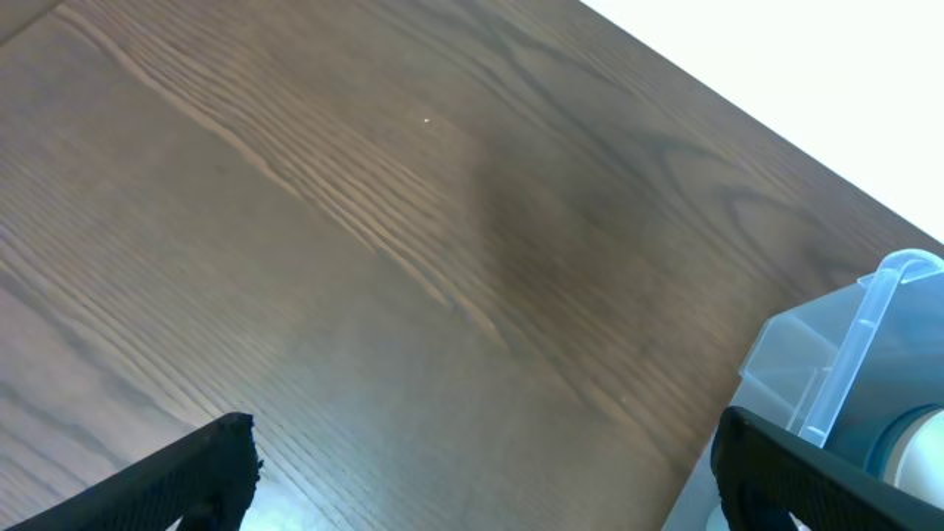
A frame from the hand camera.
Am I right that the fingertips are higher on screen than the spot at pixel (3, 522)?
Yes.
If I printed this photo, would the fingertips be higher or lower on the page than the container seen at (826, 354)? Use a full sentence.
In the photo, the fingertips appear lower than the container seen at (826, 354).
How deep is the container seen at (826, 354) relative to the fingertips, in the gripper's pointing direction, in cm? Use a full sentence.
To be level with the container seen at (826, 354), the gripper must still advance 18.8cm.
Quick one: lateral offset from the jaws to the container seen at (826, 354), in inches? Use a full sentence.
The lateral move that lines the hand up with the container seen at (826, 354) is 9.2in to the right.
